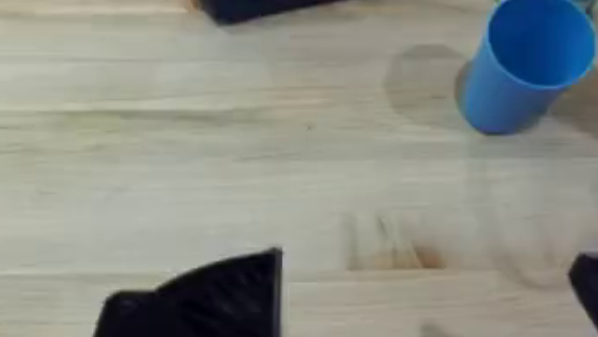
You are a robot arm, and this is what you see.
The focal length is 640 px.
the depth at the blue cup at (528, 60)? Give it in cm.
About 50.3 centimetres

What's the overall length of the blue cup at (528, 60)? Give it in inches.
About 4.6 inches

